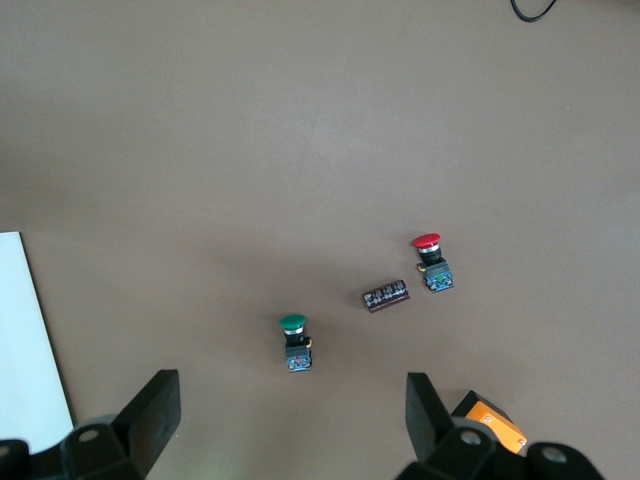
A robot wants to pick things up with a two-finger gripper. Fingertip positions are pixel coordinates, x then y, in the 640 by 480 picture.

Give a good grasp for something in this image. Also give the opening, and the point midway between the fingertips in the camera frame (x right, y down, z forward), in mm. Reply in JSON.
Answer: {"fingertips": [[410, 268], [449, 255]], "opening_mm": 59, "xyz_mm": [156, 30, 559]}

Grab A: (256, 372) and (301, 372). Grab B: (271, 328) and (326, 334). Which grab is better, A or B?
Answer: B

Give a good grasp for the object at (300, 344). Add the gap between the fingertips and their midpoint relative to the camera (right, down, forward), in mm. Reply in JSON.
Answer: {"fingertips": [[279, 343], [318, 338]], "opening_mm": 59, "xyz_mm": [-35, 148, 580]}

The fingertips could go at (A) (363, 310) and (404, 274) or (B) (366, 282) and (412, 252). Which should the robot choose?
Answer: A

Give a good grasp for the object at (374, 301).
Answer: [[379, 279], [391, 309]]

